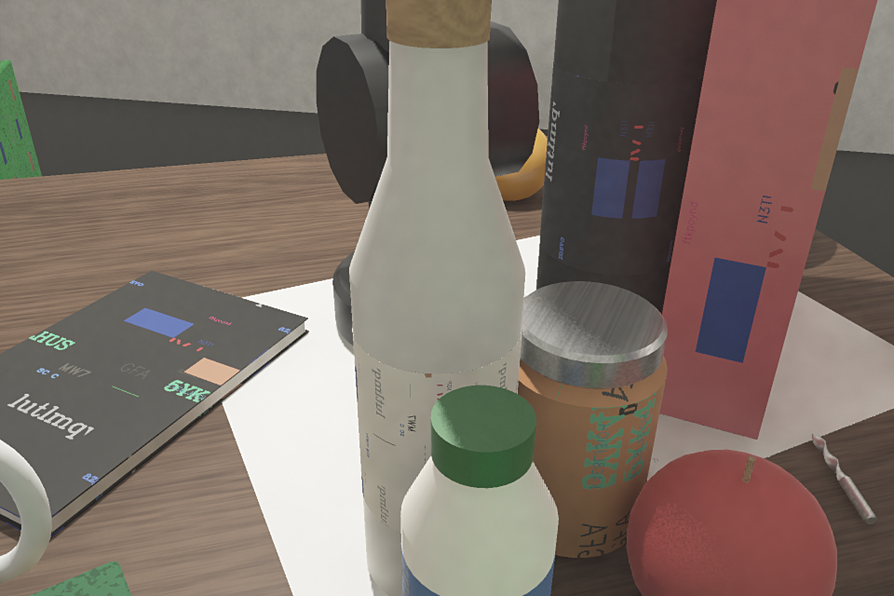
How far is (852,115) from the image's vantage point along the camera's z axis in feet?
11.03

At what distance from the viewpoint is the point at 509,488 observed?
21.7cm

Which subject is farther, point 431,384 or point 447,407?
point 431,384

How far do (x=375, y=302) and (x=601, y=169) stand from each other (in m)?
0.23

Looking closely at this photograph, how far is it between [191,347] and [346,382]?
9.4 centimetres

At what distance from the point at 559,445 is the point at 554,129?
22.4cm

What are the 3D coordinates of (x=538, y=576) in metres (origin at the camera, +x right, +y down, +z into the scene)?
(0.027, 0.082, 0.228)

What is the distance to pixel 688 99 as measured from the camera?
1.385 ft

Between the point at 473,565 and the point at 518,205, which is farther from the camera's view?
the point at 518,205

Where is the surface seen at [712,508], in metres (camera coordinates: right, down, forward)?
(0.092, 0.073, 0.268)

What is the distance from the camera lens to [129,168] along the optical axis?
3165 millimetres

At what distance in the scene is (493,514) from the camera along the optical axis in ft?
0.71

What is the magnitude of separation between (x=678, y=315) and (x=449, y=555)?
0.692ft

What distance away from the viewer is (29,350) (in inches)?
17.46

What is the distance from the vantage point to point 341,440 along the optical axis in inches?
15.52

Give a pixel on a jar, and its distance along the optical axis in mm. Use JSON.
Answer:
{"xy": [592, 404], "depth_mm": 284}

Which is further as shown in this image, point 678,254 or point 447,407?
point 678,254

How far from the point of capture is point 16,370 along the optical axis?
0.43 m
